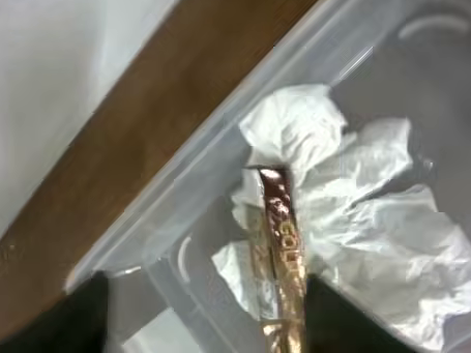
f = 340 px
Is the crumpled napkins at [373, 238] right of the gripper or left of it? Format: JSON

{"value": "right"}

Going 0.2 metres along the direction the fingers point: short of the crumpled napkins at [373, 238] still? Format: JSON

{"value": false}

